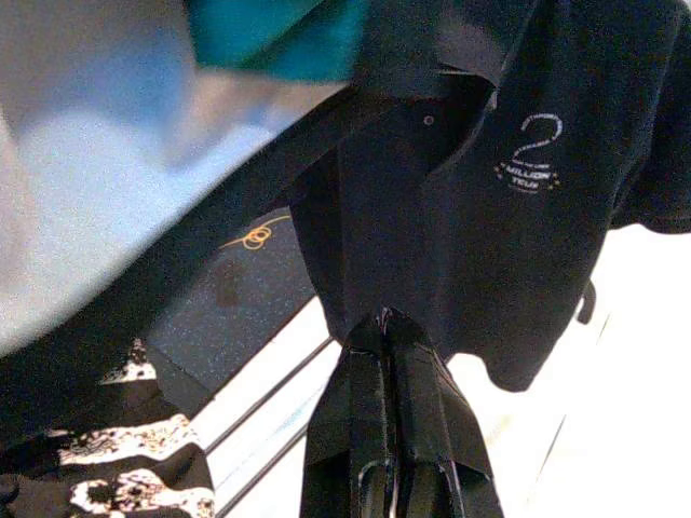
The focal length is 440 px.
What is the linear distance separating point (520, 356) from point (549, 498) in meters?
0.27

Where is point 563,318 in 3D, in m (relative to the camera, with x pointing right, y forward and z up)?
(0.288, 0.580, -0.083)

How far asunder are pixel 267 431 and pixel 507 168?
2.230 ft

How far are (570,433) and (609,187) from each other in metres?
0.55

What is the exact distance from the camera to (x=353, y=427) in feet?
0.23

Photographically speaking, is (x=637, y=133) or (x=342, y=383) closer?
(x=342, y=383)

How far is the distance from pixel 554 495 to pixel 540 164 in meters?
0.60

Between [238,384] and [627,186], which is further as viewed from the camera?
[238,384]

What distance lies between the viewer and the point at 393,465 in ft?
0.22

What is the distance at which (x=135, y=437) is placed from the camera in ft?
0.94

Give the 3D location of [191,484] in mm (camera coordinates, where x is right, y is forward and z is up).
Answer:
(-100, 282, -147)

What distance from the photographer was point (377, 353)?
0.279ft

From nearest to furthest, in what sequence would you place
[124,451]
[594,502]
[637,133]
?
1. [124,451]
2. [637,133]
3. [594,502]

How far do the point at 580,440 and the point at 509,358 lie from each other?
25.2 centimetres

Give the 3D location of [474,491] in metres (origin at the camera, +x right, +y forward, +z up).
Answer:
(0.019, 0.065, -0.035)

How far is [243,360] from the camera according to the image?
971 millimetres

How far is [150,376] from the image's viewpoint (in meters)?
0.32

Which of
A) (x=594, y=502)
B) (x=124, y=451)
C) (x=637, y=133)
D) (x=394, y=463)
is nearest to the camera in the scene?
(x=394, y=463)

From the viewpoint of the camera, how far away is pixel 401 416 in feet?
0.23

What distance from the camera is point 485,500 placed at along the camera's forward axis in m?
0.06

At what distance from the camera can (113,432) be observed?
284 mm

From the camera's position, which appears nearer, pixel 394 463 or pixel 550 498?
pixel 394 463

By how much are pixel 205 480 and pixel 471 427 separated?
272mm
